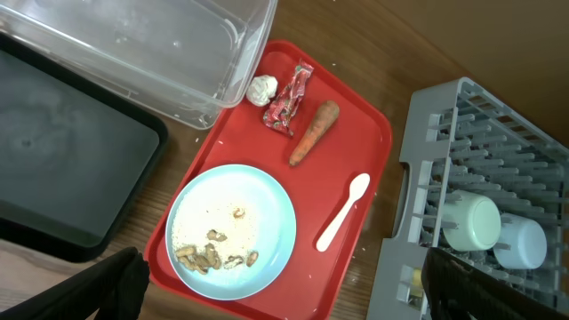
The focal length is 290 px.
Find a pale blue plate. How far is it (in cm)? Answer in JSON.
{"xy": [222, 285], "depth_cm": 39.5}
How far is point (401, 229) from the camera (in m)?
0.50
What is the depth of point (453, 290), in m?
0.08
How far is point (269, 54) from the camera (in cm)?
47.0
